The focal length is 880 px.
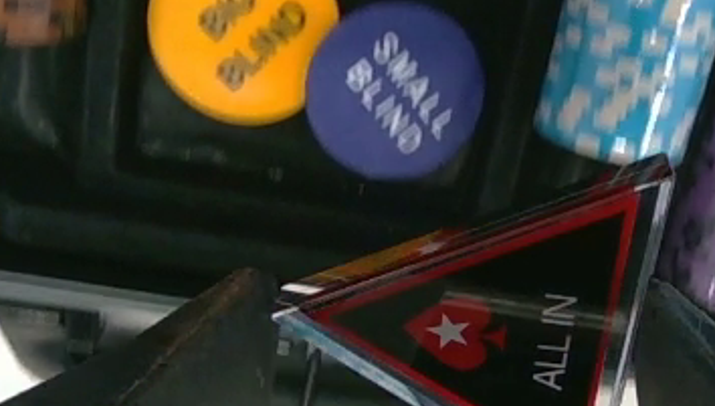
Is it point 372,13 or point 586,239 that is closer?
point 586,239

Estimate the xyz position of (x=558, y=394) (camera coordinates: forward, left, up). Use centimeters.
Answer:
(14.7, -3.5, -3.3)

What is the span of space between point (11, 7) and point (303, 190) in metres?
0.084

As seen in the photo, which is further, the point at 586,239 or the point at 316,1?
the point at 316,1

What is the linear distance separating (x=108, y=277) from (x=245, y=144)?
52mm

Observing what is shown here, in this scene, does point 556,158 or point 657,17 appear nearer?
point 657,17

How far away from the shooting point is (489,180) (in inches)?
9.17

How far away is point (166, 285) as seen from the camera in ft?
0.725

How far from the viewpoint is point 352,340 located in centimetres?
15.2

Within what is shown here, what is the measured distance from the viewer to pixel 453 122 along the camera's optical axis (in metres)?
0.238

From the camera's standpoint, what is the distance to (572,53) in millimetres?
205

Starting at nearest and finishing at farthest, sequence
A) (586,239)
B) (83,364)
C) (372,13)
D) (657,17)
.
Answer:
1. (83,364)
2. (586,239)
3. (657,17)
4. (372,13)

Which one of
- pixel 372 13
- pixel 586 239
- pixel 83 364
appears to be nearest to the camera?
pixel 83 364

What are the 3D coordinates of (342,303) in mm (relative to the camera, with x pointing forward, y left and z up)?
(149, 2, -17)

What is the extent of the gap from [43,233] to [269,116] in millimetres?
62

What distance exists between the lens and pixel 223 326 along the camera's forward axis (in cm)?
12.0

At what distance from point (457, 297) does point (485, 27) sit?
0.360 feet

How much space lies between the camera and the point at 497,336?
14.5 centimetres

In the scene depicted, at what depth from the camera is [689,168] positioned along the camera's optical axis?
22.2 centimetres

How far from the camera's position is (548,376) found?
14.6cm

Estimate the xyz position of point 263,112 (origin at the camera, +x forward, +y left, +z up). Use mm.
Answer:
(239, 24, 24)

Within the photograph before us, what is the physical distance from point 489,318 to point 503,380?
13mm

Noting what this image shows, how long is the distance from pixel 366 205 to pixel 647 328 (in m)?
0.122
